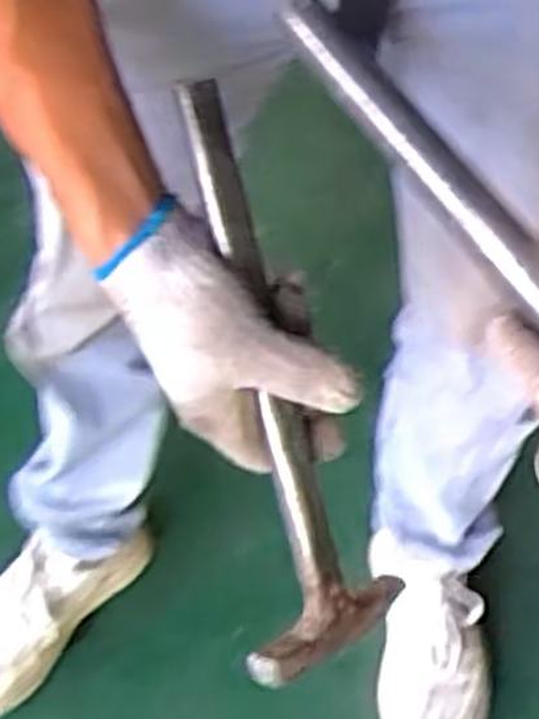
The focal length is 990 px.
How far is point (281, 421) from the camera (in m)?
0.484
